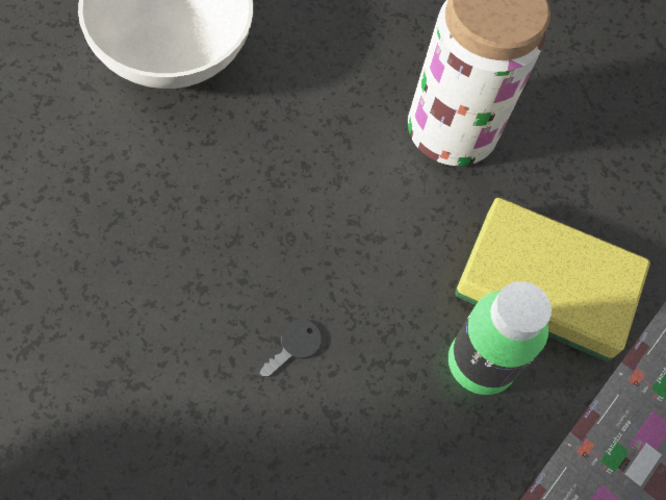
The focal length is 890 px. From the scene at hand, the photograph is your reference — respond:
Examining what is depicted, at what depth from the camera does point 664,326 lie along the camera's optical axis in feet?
5.062

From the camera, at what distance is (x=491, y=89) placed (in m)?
0.550

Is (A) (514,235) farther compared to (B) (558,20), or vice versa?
(B) (558,20)

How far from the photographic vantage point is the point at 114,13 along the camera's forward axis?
2.133 feet

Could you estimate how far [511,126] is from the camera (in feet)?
2.152

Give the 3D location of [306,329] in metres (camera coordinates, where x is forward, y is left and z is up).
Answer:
(0.568, 0.017, -0.051)

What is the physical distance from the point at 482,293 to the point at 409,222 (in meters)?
0.075

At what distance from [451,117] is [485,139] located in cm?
3.6

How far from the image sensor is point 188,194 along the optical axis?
0.606 meters

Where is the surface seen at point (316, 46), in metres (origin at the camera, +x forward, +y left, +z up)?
(0.672, 0.012, 0.153)

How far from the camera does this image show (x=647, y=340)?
152.9cm

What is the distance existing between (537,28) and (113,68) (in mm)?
278

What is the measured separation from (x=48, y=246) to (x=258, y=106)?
179mm

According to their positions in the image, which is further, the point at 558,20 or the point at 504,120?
the point at 558,20

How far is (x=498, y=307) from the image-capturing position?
0.491 metres

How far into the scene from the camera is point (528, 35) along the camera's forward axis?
0.522m

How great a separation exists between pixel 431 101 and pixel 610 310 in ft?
0.574

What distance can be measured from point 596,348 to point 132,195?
32.0 cm

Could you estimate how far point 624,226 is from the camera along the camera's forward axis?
628 mm

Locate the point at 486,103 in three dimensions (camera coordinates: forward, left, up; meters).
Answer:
(0.563, -0.096, 0.091)
